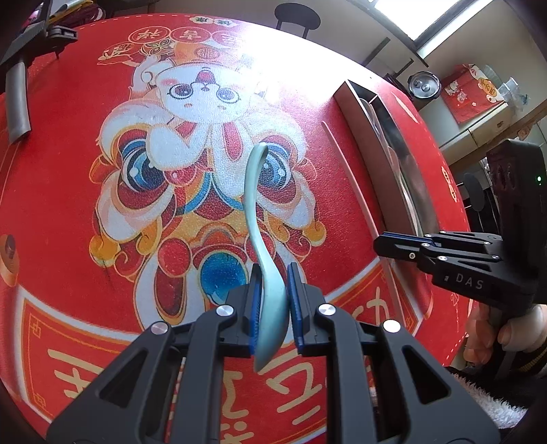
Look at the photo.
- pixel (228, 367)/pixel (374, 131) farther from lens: pixel (374, 131)
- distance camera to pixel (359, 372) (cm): 4.8
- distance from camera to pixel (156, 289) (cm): 12.2
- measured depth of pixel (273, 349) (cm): 9.3
